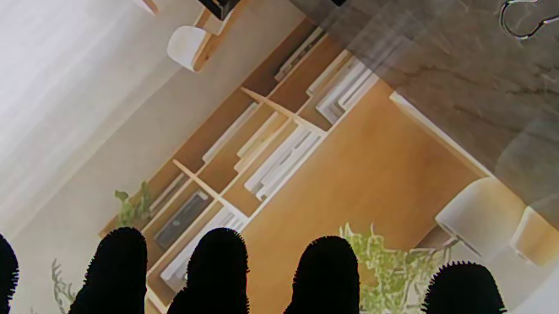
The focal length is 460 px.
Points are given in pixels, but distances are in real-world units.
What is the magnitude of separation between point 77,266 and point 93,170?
10.6 cm

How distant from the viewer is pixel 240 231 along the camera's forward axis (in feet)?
1.633

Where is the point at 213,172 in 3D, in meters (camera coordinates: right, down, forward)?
(-0.073, 0.017, 0.501)

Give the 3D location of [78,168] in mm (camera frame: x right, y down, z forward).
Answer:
(-220, 12, 475)

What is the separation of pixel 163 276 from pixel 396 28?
1.072 ft

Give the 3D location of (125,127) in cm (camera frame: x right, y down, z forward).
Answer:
(-17.0, -3.4, 49.1)

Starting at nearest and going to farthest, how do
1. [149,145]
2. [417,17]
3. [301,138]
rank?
[417,17] → [149,145] → [301,138]

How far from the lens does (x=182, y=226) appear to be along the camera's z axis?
489 millimetres

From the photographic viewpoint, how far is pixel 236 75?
0.522 meters

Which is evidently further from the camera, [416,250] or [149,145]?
[416,250]

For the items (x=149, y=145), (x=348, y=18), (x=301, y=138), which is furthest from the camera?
(x=301, y=138)

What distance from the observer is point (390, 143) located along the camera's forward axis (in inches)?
21.42

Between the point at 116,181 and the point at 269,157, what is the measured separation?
0.557 feet

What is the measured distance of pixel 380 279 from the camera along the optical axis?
0.529 m

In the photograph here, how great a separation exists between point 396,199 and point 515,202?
4.86 inches

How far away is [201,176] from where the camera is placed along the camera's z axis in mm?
498

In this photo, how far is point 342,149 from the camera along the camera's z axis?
1.749 ft

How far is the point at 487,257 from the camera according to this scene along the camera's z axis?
1.780 ft

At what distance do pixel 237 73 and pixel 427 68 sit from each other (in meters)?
0.196

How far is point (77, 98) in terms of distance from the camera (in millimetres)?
486

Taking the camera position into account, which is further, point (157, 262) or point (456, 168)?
point (456, 168)

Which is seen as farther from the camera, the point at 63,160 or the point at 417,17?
the point at 63,160

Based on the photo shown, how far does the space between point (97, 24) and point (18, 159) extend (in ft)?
0.572
